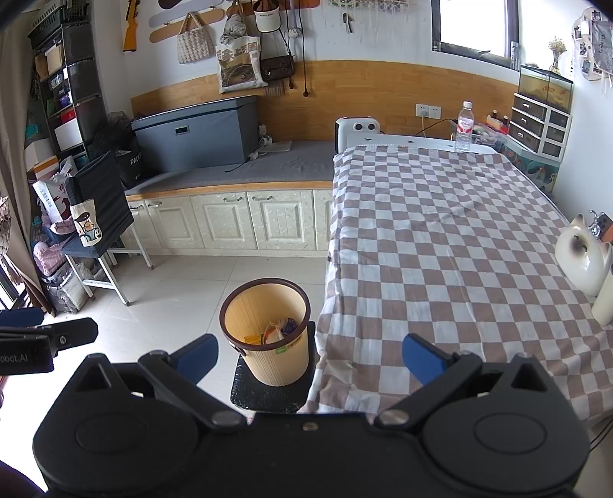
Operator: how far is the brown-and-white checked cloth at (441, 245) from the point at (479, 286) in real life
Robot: 0.123 meters.
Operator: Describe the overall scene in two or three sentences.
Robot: A bright room has a large surface covered with a checked cloth on the right and a low counter with pale cabinet doors along the back. A bin sits on the light tiled floor, with a dark chair and cluttered shelves to the left and bags hanging on the wall. Dark gripper parts with blue pads show along the bottom and left edges.
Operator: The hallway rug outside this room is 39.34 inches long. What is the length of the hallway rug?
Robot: The hallway rug is 39.34 inches long.
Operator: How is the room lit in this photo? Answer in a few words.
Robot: Brightly and fairly evenly lit
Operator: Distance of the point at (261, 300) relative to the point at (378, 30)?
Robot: 1.632 meters.
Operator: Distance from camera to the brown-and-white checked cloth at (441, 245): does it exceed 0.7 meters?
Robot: Nope.
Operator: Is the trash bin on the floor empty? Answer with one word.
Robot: No
